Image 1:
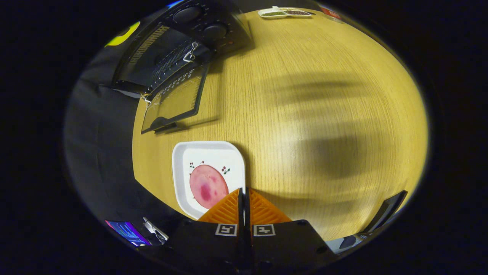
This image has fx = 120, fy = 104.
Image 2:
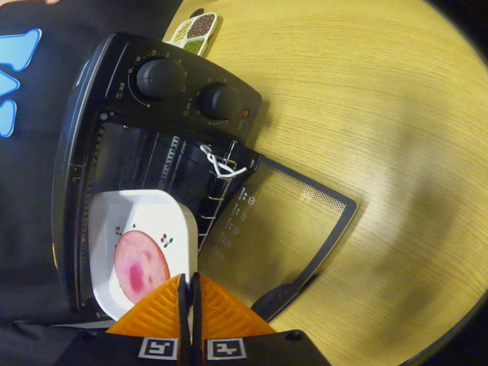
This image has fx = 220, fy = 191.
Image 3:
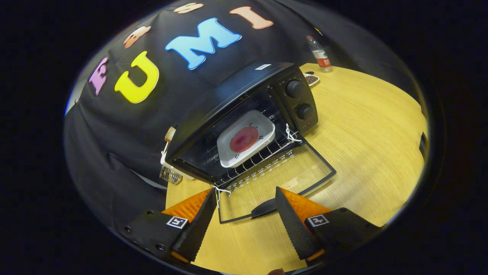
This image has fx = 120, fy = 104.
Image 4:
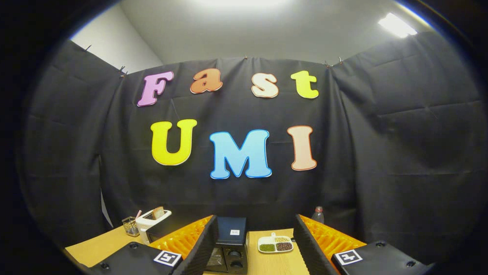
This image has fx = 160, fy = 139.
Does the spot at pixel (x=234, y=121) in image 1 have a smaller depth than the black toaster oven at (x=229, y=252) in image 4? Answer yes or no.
yes
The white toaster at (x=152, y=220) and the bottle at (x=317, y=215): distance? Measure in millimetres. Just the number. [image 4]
711
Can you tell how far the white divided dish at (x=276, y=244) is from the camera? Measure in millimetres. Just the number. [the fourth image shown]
529
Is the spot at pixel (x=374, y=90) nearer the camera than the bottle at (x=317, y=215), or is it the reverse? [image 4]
bottle at (x=317, y=215)
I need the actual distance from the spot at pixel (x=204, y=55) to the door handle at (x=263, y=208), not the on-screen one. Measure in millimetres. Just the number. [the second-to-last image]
756
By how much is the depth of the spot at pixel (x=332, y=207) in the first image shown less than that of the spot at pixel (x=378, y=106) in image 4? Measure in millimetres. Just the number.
608
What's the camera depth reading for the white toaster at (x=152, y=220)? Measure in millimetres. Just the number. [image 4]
500
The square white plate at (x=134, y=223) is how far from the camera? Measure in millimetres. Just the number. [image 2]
171
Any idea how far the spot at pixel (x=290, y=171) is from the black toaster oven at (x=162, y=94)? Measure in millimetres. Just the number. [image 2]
132
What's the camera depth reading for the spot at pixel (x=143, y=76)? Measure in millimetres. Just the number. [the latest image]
1164
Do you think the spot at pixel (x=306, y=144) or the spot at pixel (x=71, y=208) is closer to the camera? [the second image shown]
spot at pixel (x=71, y=208)
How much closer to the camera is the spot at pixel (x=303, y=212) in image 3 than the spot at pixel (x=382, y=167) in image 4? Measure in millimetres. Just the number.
543
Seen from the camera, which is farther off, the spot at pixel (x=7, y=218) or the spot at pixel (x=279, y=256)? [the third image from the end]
spot at pixel (x=7, y=218)
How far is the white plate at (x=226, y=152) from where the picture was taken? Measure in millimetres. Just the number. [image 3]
294
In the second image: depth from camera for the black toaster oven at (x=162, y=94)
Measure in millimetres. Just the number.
139
